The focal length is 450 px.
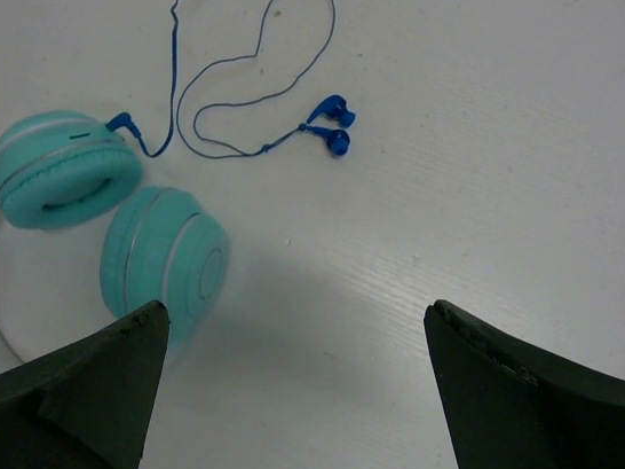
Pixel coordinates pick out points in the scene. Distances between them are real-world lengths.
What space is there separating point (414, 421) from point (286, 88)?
0.811ft

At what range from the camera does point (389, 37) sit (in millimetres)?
331

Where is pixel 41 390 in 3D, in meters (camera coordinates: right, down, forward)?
(-0.047, 0.027, 0.076)

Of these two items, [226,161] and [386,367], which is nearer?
[386,367]

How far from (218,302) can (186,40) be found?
0.196m

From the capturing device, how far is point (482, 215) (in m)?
0.312

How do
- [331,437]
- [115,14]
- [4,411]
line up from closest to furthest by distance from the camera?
[4,411] < [331,437] < [115,14]

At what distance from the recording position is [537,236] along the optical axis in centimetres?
30.9

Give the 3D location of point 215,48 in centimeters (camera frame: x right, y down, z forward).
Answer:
(-7.2, -13.8, 33.5)

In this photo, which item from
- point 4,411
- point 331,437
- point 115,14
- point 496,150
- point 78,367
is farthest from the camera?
point 115,14

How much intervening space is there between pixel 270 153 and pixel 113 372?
9.37 inches

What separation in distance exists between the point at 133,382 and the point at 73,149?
0.187 metres

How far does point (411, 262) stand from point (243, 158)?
139mm

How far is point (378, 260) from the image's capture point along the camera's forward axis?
310 millimetres

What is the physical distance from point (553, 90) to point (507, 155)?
0.059 meters

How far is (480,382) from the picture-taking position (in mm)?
106

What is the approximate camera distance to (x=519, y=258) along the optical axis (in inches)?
12.12

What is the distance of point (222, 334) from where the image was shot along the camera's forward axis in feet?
1.008

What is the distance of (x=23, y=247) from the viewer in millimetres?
320

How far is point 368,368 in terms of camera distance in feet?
0.989

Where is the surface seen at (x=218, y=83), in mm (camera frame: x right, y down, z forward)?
(-70, -111, 331)

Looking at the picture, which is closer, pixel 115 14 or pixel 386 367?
pixel 386 367

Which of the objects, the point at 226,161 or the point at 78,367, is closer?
the point at 78,367
